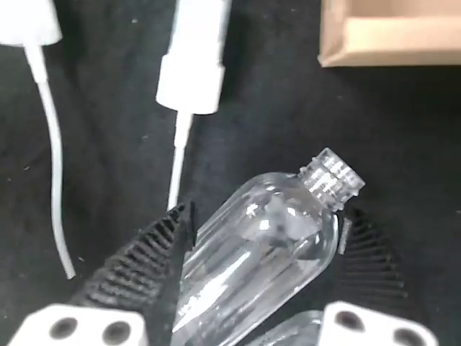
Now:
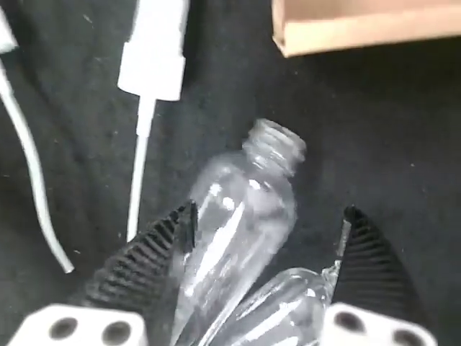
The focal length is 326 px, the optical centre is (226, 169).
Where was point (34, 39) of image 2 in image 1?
[80, 34]
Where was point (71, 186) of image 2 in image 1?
[90, 187]
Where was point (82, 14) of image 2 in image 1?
[132, 14]
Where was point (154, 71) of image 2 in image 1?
[196, 77]
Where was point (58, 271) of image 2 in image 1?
[61, 276]
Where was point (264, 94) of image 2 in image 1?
[305, 115]
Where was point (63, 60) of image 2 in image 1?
[106, 57]
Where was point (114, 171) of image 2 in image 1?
[136, 176]
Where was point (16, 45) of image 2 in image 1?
[59, 35]
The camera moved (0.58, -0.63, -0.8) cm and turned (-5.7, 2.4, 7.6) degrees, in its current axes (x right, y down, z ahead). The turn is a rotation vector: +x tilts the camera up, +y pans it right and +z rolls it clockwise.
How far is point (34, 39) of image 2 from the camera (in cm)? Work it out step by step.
In image 1: (80, 34)
Lens distortion: small
Without the rotation = (80, 34) rotated by (5.7, -2.4, -7.6) degrees = (36, 14)
Parallax in y = 14 - 39 = -25 px
Pixels from centre = 14 - 169 = -155 px
Depth = (focal length * move down - pixels from centre * move ahead) / parallax = (326 * (-0.63) - (-155) * (-0.8)) / (-25) = (-205.38 - 124) / (-25) = -329.38 / (-25) = 13.2 cm
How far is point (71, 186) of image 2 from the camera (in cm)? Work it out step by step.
In image 1: (90, 187)
Lens distortion: small
Without the rotation = (90, 187) rotated by (5.7, -2.4, -7.6) degrees = (76, 174)
Parallax in y = 174 - 186 = -12 px
Pixels from centre = 174 - 169 = 5 px
Depth = (focal length * move down - pixels from centre * move ahead) / parallax = (326 * (-0.63) - 5 * (-0.8)) / (-12) = (-205.38 - (-4)) / (-12) = -201.38 / (-12) = 16.8 cm
